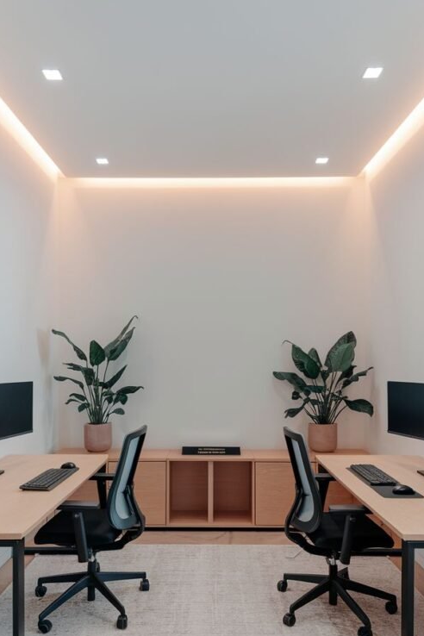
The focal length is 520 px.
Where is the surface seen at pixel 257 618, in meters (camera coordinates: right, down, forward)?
(0.26, 1.74, 2.87)

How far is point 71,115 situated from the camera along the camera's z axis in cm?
376

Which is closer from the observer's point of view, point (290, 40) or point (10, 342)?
point (290, 40)

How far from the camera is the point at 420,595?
3167 mm

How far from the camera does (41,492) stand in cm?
268

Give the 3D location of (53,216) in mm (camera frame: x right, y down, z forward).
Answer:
(-1521, -963, 5048)

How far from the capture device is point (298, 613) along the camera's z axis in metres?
2.94

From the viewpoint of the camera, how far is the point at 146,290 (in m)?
5.12

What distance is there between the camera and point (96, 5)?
104 inches

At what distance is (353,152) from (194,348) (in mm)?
2251

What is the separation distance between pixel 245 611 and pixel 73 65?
11.1ft

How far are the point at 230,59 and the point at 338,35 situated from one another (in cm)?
60

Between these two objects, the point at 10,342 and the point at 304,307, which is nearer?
the point at 10,342

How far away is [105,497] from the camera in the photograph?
136 inches

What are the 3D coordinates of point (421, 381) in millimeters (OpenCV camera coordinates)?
(1533, 468, 3751)

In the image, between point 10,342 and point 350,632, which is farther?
point 10,342

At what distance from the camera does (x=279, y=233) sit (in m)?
5.17

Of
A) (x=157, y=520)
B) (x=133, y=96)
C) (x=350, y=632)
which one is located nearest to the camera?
(x=350, y=632)

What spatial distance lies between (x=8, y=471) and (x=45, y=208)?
8.38 ft

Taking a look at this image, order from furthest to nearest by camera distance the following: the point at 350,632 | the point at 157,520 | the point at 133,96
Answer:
1. the point at 157,520
2. the point at 133,96
3. the point at 350,632

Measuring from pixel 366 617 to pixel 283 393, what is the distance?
2506 mm

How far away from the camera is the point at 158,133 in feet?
13.3

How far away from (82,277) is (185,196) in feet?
4.24
